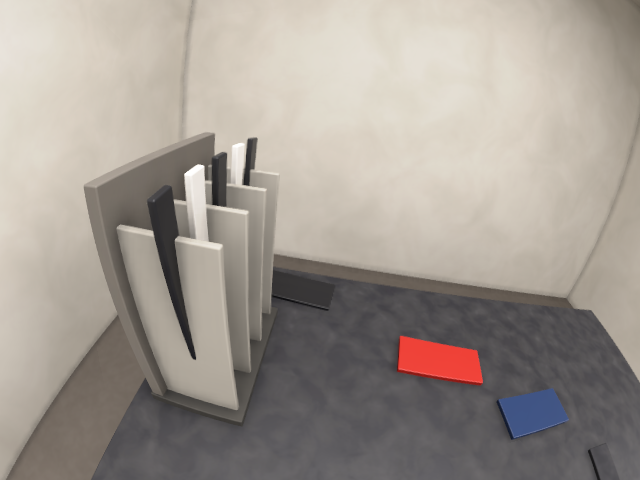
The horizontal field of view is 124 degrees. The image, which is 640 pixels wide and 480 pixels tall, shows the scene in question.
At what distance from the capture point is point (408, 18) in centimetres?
133.4

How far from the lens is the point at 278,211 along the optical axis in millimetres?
2024

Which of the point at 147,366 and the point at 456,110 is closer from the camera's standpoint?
the point at 147,366

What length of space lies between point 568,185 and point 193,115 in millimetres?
2762

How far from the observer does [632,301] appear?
130.4cm

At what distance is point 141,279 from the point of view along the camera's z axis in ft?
0.803

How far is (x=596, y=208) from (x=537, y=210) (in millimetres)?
684

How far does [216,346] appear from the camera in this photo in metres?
0.276

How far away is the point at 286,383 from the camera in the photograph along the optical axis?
41.3cm

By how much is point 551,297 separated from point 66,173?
11.544 ft

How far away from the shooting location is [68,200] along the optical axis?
3.066 feet

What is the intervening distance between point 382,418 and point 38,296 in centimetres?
130.8

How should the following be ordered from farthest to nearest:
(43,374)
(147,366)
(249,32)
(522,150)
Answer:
(522,150) > (249,32) > (43,374) > (147,366)

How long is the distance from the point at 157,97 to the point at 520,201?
2.485 meters

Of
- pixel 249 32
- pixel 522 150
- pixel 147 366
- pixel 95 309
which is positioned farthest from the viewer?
pixel 522 150

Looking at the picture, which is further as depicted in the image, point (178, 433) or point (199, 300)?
point (178, 433)

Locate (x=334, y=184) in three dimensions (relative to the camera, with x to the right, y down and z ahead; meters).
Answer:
(0.094, -0.359, 1.891)

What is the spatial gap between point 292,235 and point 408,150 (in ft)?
3.238

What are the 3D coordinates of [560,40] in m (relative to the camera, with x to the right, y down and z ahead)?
(1.611, -1.337, 1.182)

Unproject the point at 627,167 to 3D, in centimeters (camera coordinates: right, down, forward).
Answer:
(256.2, -60.4, 144.6)

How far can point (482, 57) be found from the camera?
4.512 ft

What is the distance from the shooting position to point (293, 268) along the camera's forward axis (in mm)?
2065

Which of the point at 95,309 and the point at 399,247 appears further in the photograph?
the point at 399,247
